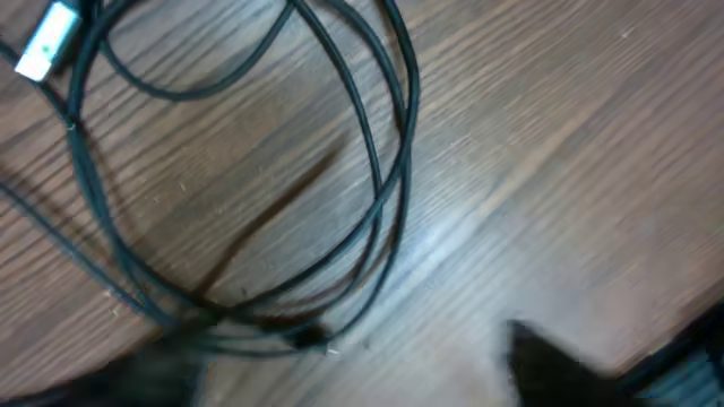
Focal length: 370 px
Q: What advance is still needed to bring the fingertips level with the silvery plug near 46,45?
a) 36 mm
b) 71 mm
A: b)
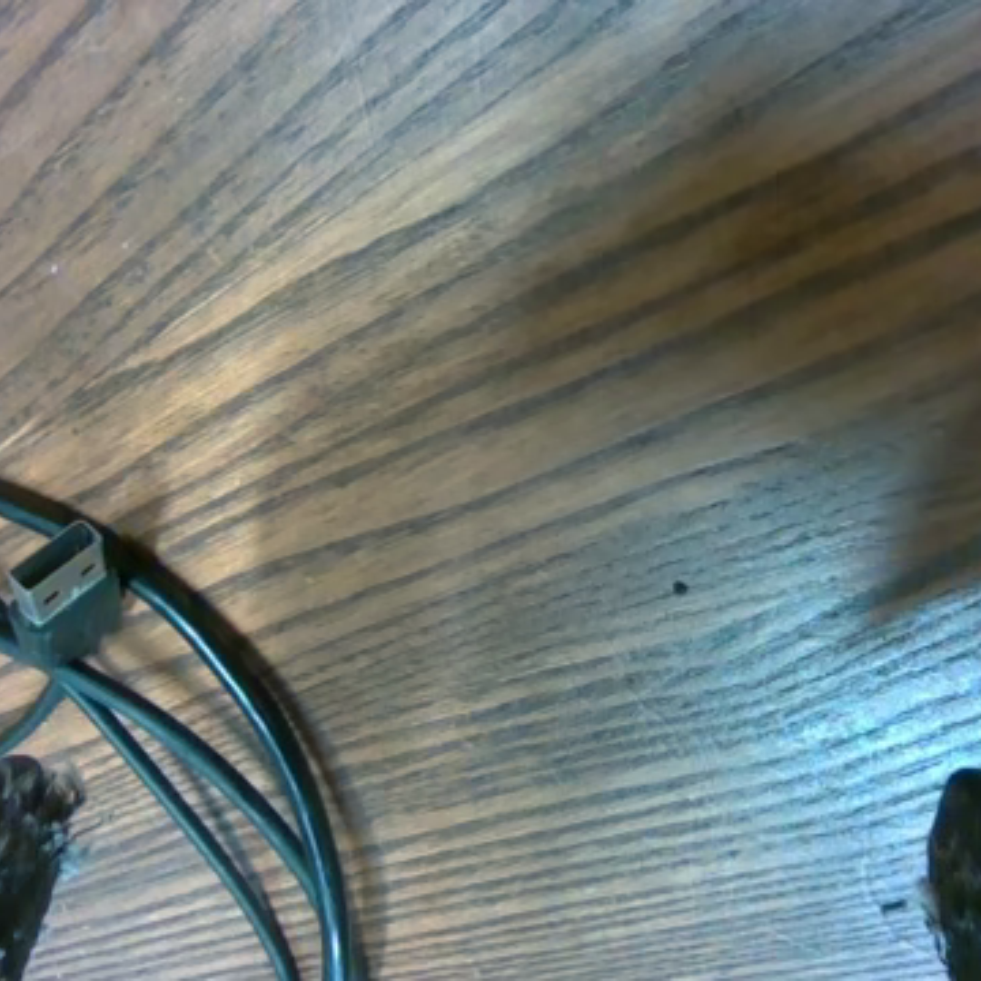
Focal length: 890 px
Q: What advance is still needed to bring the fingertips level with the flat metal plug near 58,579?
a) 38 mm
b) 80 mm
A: a)
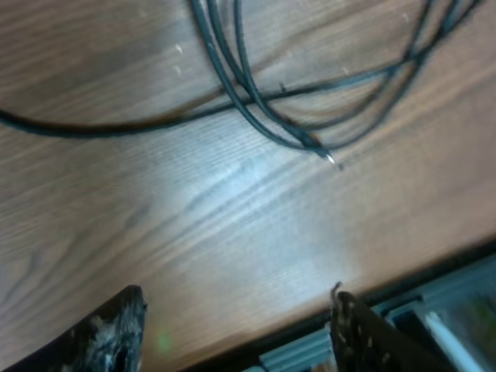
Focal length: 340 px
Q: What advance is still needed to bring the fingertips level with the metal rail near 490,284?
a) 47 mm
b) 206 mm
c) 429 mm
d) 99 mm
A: b)
